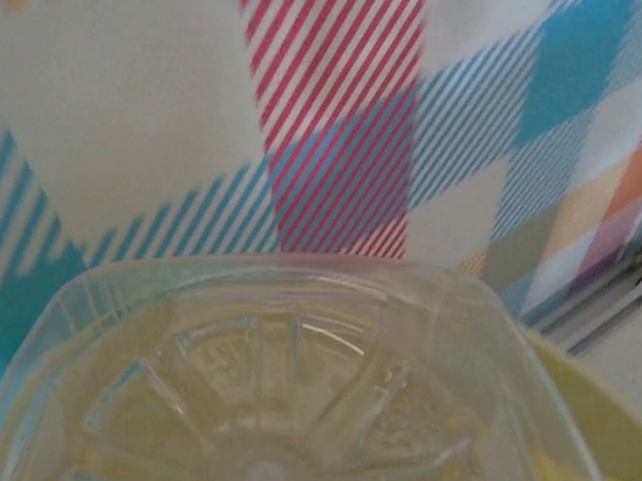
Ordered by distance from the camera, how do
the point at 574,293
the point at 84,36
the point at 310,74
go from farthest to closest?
the point at 574,293 → the point at 310,74 → the point at 84,36

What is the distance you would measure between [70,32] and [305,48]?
0.088 meters

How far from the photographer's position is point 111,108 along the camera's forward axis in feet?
0.569

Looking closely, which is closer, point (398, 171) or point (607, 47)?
point (398, 171)

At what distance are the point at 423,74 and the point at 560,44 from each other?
0.356ft

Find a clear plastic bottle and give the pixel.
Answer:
(269,437)

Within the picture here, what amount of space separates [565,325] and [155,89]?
1.731ft

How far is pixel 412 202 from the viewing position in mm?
320

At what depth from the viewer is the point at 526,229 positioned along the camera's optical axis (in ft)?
1.470

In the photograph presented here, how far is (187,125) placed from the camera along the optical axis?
19.5 cm

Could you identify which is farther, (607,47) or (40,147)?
(607,47)

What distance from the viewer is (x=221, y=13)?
0.585ft

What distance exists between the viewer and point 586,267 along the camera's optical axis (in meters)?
0.621

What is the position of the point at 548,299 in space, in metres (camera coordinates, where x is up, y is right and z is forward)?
(-0.064, 0.243, 0.601)

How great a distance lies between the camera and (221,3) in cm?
17.6

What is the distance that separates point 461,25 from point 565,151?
190mm

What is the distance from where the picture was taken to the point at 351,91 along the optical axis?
0.237 metres

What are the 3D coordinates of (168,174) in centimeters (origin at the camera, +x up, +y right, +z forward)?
(2.5, -5.9, 20.3)
